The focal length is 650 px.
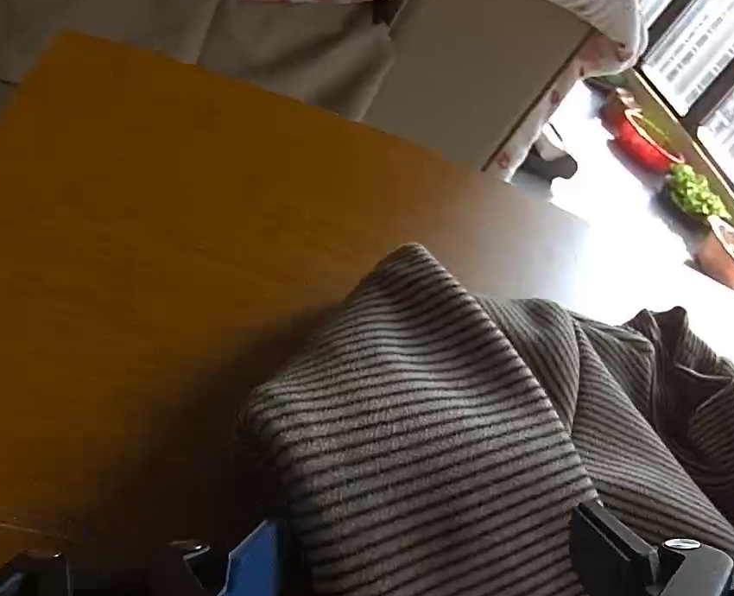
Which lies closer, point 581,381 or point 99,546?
point 99,546

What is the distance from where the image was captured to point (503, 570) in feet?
0.459

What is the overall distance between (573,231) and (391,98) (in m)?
0.440

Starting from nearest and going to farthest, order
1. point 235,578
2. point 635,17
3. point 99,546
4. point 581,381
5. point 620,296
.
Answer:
point 235,578 < point 99,546 < point 581,381 < point 620,296 < point 635,17

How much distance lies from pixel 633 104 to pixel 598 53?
233.0 centimetres

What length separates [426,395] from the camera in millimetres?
169

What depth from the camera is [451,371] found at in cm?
18.0

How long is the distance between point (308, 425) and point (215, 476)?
0.167 ft

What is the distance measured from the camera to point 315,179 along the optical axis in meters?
0.314

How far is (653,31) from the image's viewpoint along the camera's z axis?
315.8cm

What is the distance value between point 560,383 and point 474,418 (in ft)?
0.240

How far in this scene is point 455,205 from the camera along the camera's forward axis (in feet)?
1.185

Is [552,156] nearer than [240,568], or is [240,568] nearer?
[240,568]

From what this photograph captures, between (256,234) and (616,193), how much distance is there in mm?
2154

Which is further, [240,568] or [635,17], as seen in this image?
[635,17]

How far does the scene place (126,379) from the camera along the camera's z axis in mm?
192

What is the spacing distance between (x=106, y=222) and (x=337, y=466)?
14.3 cm

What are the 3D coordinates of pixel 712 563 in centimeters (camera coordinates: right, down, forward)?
(5.4, 4.1, 8.5)

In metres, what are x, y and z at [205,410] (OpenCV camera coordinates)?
(-0.051, 0.035, 0.198)

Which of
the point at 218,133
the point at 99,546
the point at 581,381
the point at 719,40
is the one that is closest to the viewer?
the point at 99,546

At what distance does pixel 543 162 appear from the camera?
1835mm

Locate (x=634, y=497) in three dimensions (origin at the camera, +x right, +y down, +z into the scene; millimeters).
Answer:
(88, 65, 195)

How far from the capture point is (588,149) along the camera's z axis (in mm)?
2347
